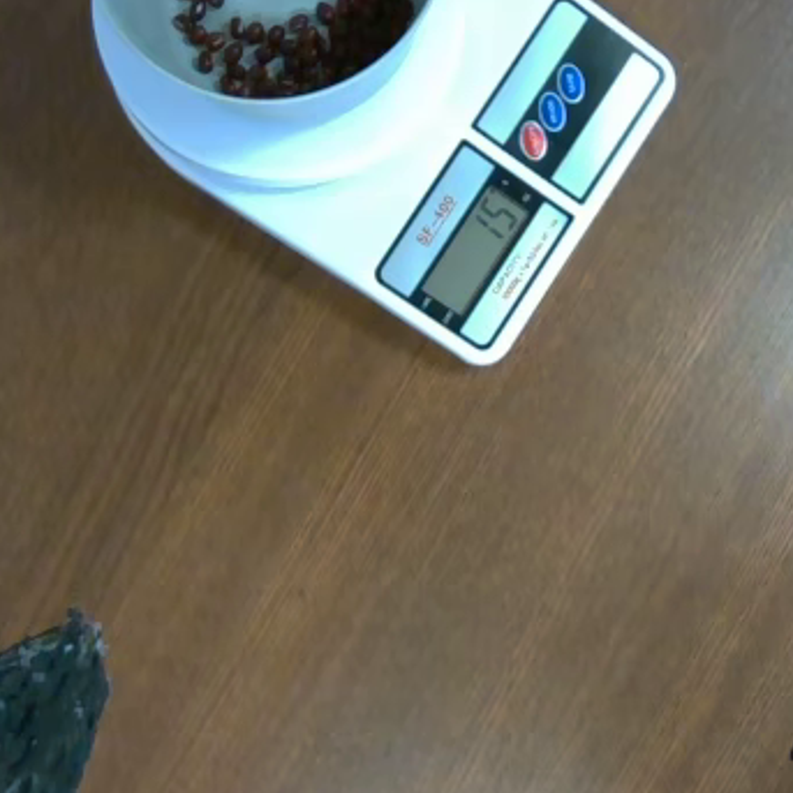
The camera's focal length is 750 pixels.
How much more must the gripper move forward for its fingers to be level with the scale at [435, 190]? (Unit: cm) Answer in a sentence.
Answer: The along-axis distance from the fingertips to the scale at [435, 190] works out to 24.1cm.
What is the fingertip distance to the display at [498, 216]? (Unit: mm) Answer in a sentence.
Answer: The straight-line distance between the gripper tips and the display at [498, 216] is 241mm.
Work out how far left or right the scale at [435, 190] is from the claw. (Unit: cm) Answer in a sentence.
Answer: The side offset from the fingertips to the scale at [435, 190] works out to 1.2cm left.
